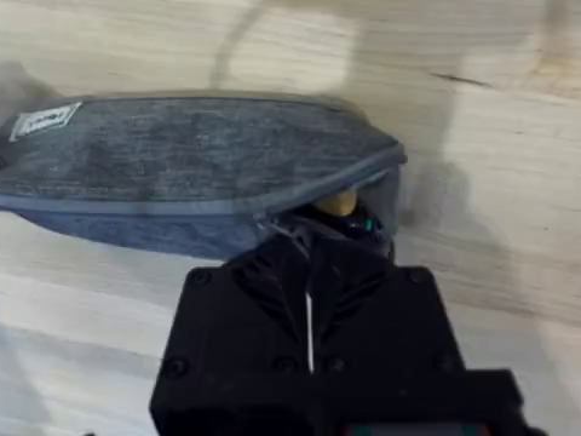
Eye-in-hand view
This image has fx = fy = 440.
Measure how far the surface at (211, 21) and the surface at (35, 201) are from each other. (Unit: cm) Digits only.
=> 13.2
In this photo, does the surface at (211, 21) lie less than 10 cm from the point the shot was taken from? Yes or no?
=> No
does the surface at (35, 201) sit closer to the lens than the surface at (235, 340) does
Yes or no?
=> No
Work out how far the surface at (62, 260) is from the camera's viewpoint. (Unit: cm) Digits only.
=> 31.6
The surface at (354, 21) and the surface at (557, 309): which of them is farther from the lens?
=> surface at (557, 309)
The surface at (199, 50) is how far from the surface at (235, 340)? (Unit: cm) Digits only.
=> 18.8
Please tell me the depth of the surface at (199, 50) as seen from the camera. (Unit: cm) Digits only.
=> 25.2
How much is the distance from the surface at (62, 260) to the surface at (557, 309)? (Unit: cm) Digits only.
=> 33.2
